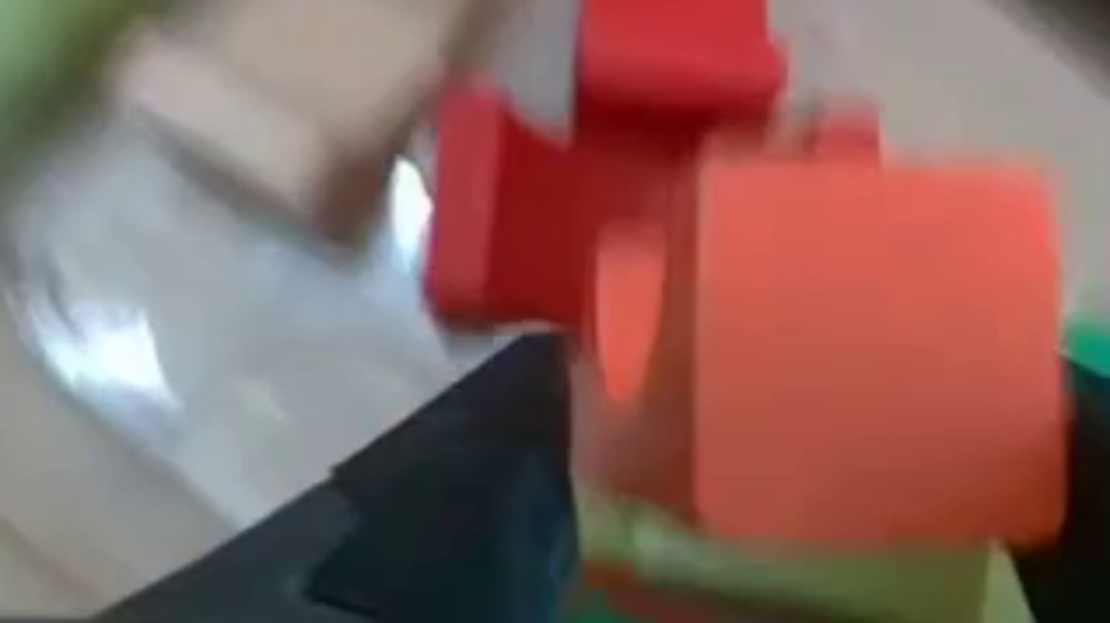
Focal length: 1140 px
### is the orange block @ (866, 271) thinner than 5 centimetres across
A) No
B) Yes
B)

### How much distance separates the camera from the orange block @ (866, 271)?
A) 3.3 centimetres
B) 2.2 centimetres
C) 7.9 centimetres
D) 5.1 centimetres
C)

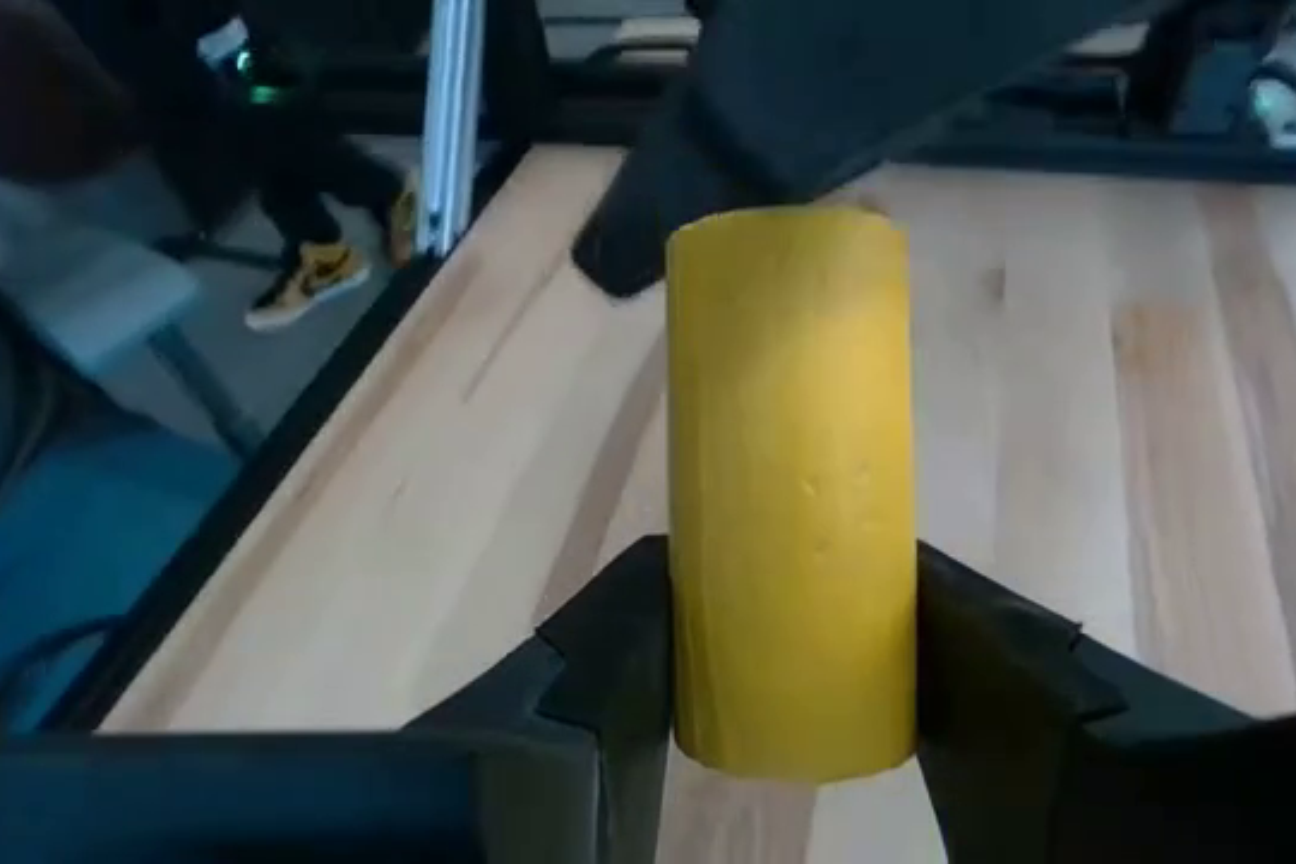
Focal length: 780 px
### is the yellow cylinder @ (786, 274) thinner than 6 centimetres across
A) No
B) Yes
B)

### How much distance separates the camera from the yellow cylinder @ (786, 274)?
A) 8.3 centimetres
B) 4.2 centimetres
A)

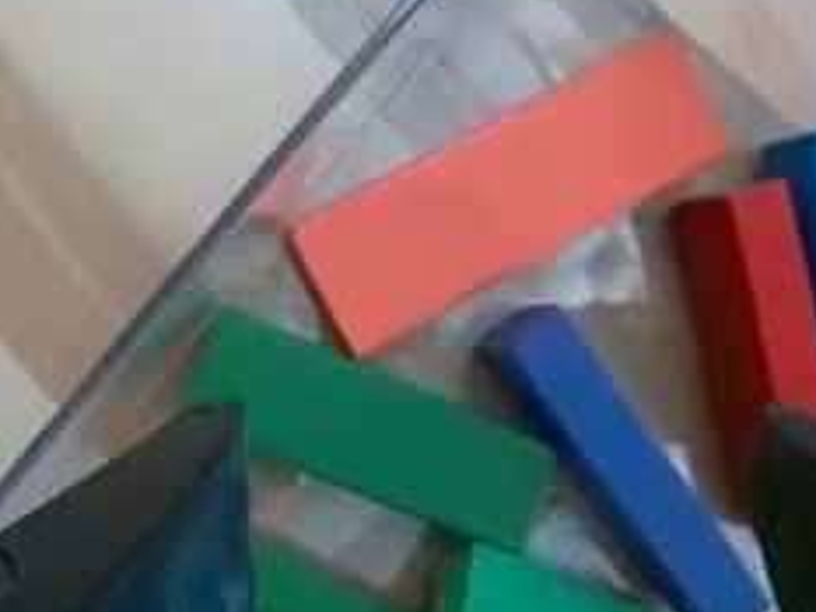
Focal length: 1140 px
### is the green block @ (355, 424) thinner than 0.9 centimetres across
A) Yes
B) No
B)

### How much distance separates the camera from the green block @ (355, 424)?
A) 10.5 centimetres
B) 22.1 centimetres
B)

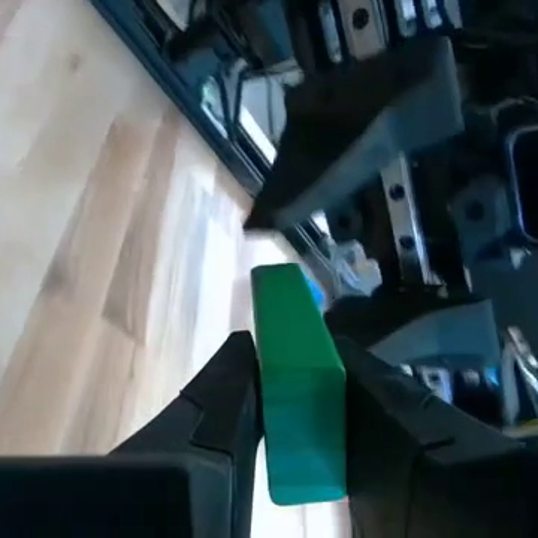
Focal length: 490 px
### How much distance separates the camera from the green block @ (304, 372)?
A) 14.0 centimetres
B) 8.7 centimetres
B)

